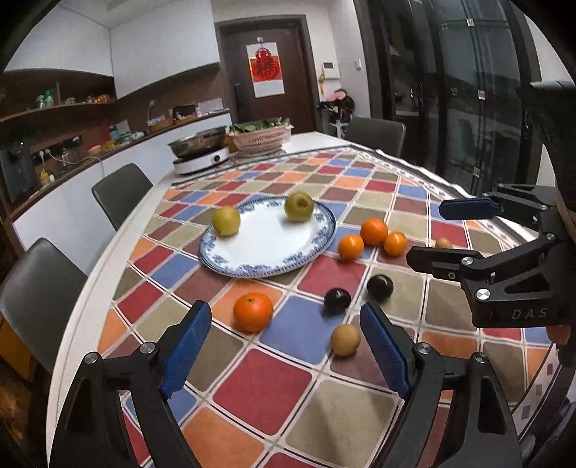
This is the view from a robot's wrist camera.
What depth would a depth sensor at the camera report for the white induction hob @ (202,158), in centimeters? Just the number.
74.3

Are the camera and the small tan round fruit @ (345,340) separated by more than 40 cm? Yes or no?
No

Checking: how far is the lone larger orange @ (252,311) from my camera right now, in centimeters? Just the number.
19.8

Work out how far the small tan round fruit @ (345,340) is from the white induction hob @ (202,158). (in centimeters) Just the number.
78.9

